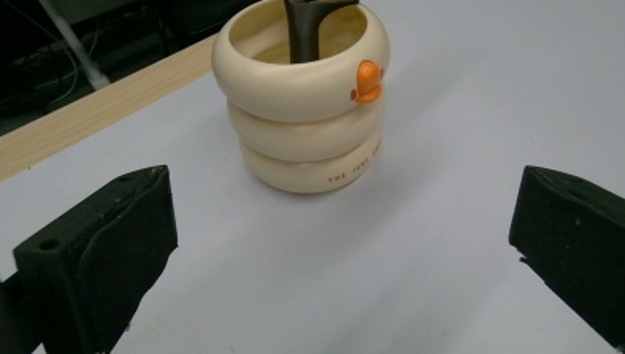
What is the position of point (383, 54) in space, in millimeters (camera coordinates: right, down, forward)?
(38, -66, 184)

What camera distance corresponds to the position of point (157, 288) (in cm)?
20.5

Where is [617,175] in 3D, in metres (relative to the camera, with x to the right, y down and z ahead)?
(0.208, -0.001, 0.229)

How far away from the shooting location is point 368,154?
0.228m

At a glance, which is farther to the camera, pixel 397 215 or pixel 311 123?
pixel 397 215

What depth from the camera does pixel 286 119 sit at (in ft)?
0.604

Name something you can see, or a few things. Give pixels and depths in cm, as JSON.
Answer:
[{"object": "holder", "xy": [305, 105], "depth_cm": 17.5}, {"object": "comb", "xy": [313, 16], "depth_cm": 20.3}]

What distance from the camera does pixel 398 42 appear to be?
349mm

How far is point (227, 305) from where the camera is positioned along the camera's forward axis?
195 mm

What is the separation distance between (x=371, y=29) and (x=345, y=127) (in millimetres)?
54

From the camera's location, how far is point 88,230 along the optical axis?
0.210 ft

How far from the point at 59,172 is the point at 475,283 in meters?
0.311

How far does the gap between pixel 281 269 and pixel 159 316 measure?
7.3cm

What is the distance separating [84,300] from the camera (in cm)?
6.2

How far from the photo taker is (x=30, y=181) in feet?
0.889

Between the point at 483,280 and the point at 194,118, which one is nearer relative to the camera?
the point at 483,280

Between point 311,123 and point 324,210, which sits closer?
point 311,123

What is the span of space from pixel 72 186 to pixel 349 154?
8.37 inches
